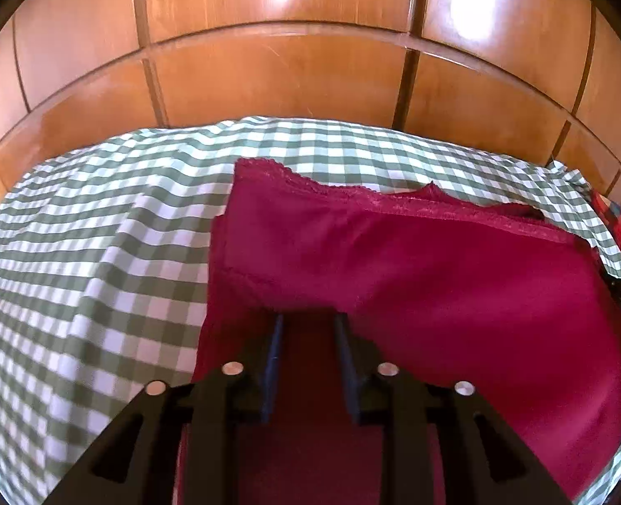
[request] How far does point [120, 121] lie from the point of view of this shot? (in cm)
[reply] Looking through the camera, point [120, 121] is about 32 centimeters away.
[request] How far do you reckon point [255, 68] is from point [374, 118]? (in cm)
[reply] The Euclidean distance from point [255, 68] to point [374, 118] measures 20 centimeters.
[request] Range to point [301, 79]? (in cm)
[reply] Along the camera's viewing axis, point [301, 79] is 31 centimeters out.
[request] Please tell me the depth of point [135, 107] as seen from the camera. (in cm)
[reply] In this image, the depth of point [135, 107] is roughly 31 centimeters.
[request] If you measured from the camera, would point [255, 68] or point [102, 237] be closer?
[reply] Between point [102, 237] and point [255, 68], the nearer to the camera turns out to be point [102, 237].
[request] which is deeper point [374, 118] or point [480, 249]
[reply] Out of point [374, 118] and point [480, 249], the one further from the camera is point [374, 118].
[request] Estimate the real-world distance between point [102, 237] and point [135, 107]. (in cm)
[reply] The actual distance between point [102, 237] and point [135, 107] is close to 29 centimeters.
[request] Tell me how far it is between point [480, 249] and point [301, 79]. (in cm)
[reply] The Euclidean distance from point [480, 249] to point [301, 79] measures 33 centimeters.
